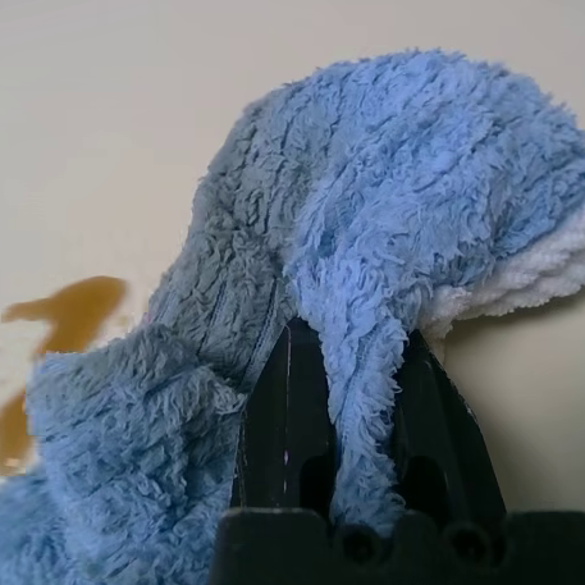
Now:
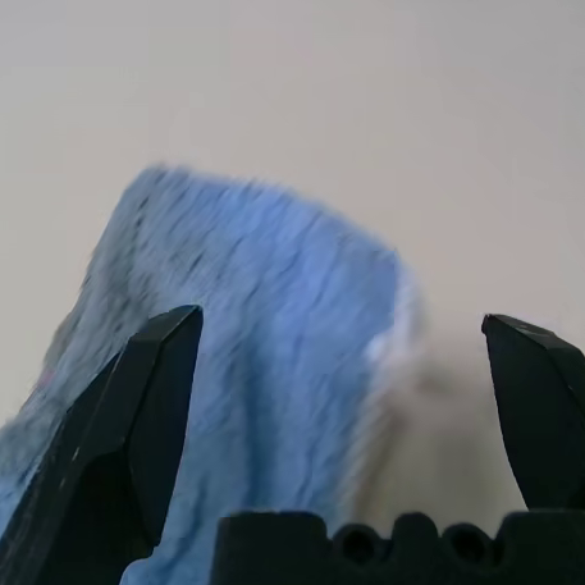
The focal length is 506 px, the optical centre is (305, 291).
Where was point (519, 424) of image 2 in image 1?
on the gripper
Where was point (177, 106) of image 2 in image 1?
out of view
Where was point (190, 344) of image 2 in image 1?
on the gripper
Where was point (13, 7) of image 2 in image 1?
out of view
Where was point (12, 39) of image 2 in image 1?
out of view
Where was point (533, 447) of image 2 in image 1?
on the gripper
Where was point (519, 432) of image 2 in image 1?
on the gripper
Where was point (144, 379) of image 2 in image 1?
on the gripper
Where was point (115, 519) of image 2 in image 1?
on the gripper
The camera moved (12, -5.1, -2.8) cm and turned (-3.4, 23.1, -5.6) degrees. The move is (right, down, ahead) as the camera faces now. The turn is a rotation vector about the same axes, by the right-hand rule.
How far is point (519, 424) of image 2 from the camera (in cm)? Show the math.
Same point in image 1: it moves with the camera, so can't triangulate
Estimated depth ≈ 10.5 cm
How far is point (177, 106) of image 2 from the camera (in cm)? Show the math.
Same point in image 1: out of view, so can't triangulate
Estimated depth ≈ 25.0 cm
